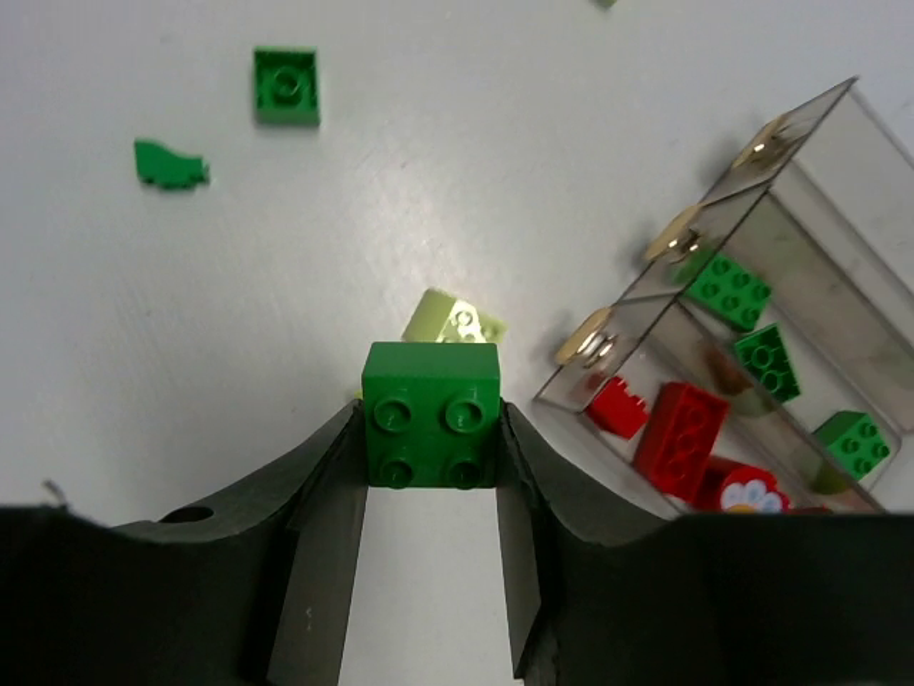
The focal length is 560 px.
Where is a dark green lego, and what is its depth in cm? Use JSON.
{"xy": [433, 393], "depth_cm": 13.1}
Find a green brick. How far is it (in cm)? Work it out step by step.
Pixel: (760, 350)
Edges: (753, 334), (784, 401)
Apparent span = √((784 − 753)² + (401 − 334)²) = 74 px
True span ≈ 4.7 cm
Distance from the camera = focal length × true span ÷ apparent span = 560 × 4.7 ÷ 74 = 35.6 cm
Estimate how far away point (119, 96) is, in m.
0.288
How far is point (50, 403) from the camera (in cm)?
28.4
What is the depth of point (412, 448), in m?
0.137
